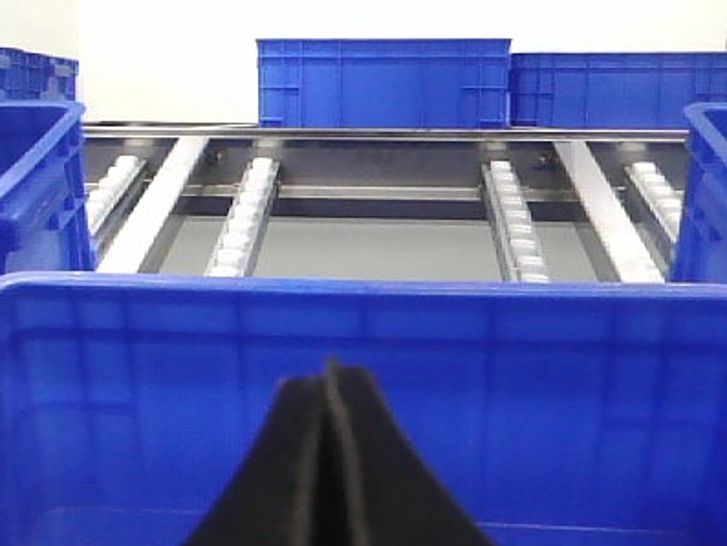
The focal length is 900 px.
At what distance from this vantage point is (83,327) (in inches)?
19.98

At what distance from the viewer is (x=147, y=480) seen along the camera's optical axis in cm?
55.5

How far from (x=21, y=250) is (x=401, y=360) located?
314 millimetres

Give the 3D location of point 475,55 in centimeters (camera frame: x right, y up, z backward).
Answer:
(18.8, 36.4, -150.4)

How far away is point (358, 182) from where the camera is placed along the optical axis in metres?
1.176

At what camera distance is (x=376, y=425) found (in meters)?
0.100

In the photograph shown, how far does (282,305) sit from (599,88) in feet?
4.940

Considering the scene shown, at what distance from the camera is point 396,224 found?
1.134 metres

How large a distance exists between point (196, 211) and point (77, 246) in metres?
0.343

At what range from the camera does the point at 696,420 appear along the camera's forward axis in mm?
526

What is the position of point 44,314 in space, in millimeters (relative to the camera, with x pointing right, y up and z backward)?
(-180, -23, -505)

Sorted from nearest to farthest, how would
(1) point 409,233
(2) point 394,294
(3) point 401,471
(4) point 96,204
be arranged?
(3) point 401,471
(2) point 394,294
(4) point 96,204
(1) point 409,233

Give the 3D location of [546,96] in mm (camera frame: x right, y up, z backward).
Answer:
(376, 363, -1857)

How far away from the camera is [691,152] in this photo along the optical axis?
75.8cm

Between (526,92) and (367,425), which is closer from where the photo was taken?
(367,425)

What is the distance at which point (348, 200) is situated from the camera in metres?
1.152

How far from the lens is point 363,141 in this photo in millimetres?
1161

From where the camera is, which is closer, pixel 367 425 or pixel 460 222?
pixel 367 425

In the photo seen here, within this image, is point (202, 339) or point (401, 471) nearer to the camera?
point (401, 471)

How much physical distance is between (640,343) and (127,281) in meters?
0.282

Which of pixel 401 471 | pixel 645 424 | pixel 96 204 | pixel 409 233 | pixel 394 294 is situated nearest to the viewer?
pixel 401 471

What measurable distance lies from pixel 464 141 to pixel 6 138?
1.908ft

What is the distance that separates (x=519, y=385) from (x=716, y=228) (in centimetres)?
26.9
